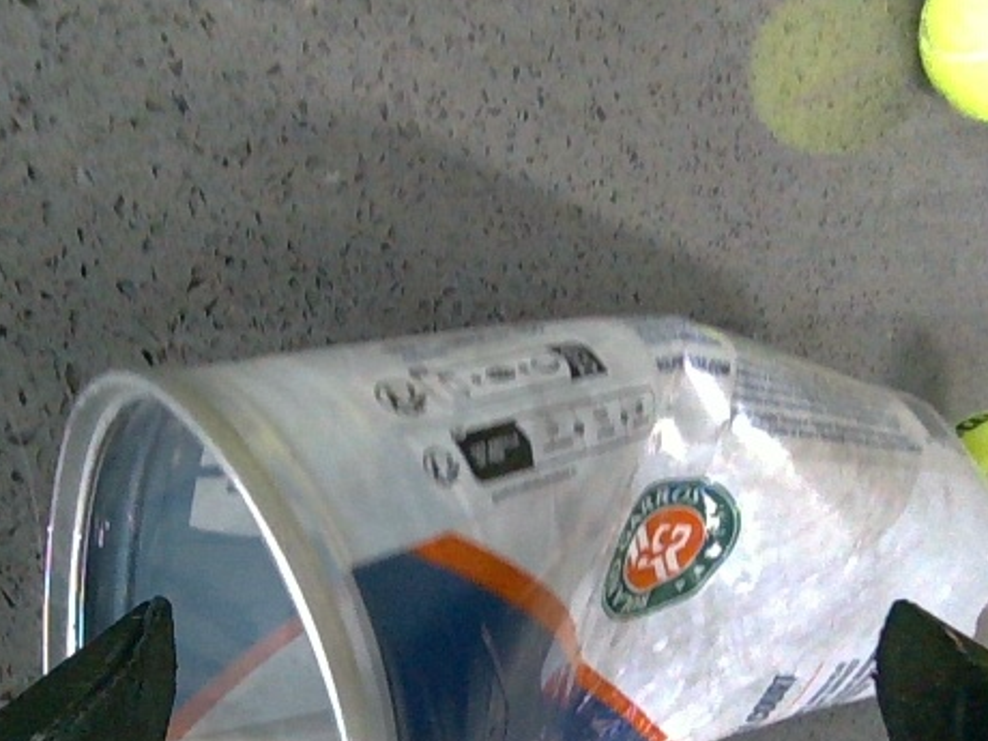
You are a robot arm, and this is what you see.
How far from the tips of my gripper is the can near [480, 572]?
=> 0.010 m
